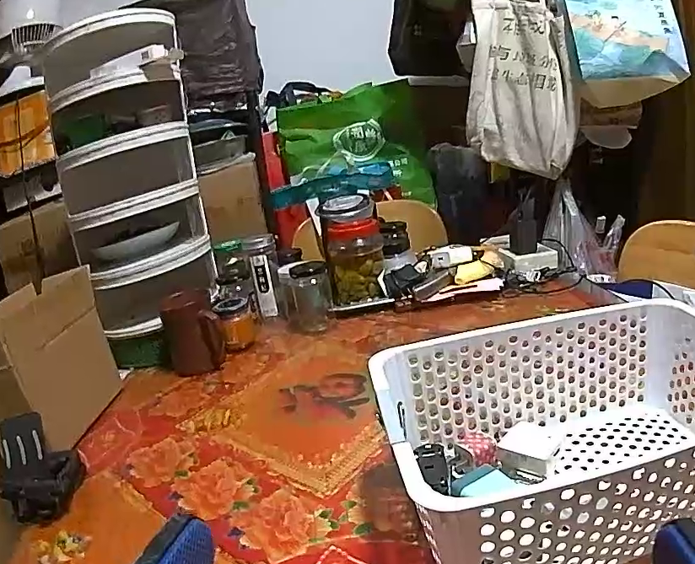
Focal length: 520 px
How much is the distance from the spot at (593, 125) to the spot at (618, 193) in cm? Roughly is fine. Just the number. 24
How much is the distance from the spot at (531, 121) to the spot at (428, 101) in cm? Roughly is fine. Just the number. 54
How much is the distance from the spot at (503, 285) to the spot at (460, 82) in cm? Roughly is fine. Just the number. 93
